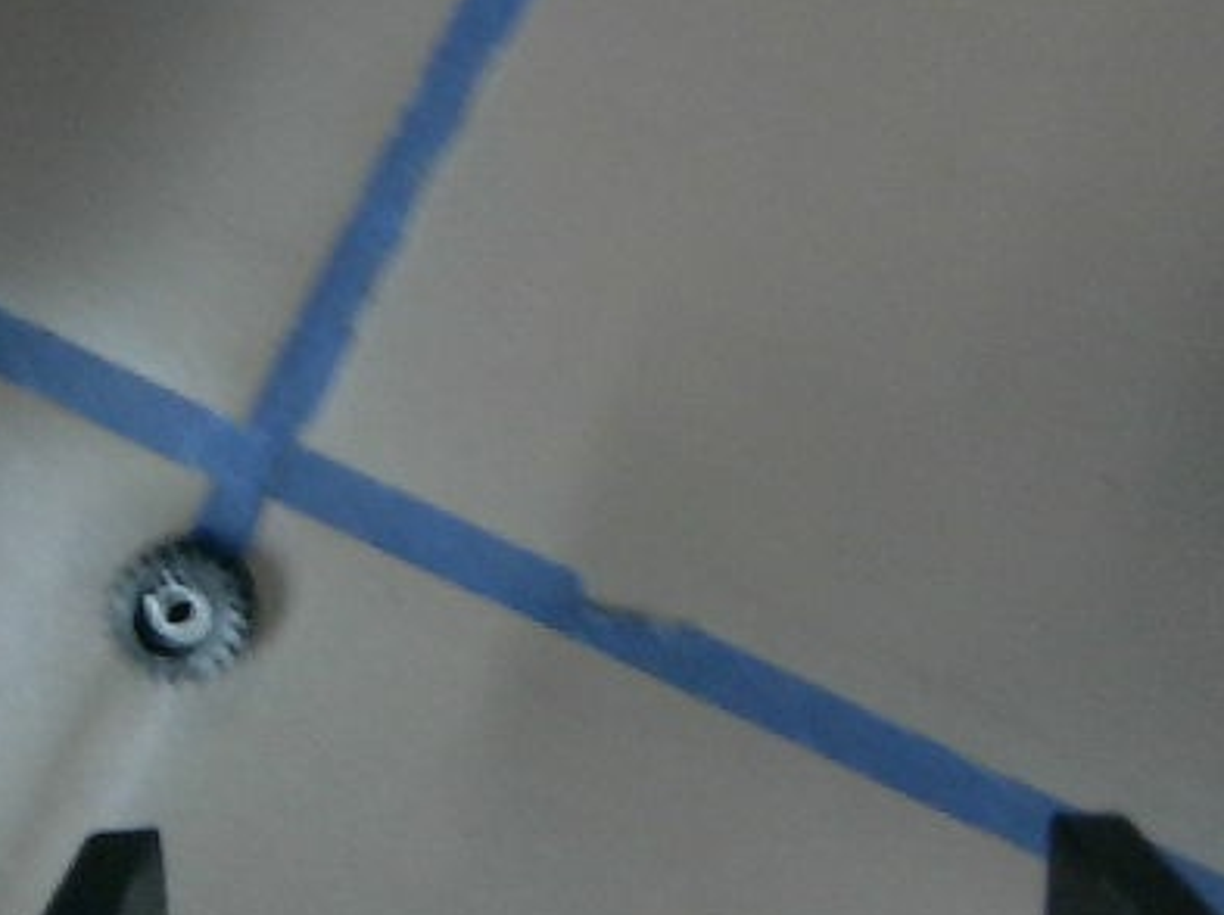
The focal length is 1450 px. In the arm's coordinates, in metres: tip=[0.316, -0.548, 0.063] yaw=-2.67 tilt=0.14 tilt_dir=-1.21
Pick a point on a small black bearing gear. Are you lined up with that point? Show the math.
Small black bearing gear: at (188, 586)
Spot straight below the gripper: (559, 711)
Gap right in the image ≈ -0.058 m
Gap up in the image ≈ 0.021 m
Image right, in the arm's axes = (cos(yaw), sin(yaw)) = (cos(-2.67), sin(-2.67)) = (-0.891, -0.454)
Image up, in the arm's axes = (-sin(yaw), cos(yaw)) = (0.454, -0.891)
Move = gap right · image right + gap up · image up = -0.058 · (-0.891, -0.454) + 0.021 · (0.454, -0.891) = (0.061, 0.008) m
Goal = tip + move = (0.316, -0.548) + (0.061, 0.008) = (0.377, -0.540) m
Length of the move = √(0.061² + 0.008²) = 0.062 m
Lined up (within 0.02 m)? 0.062 ≥ 0.02, so no
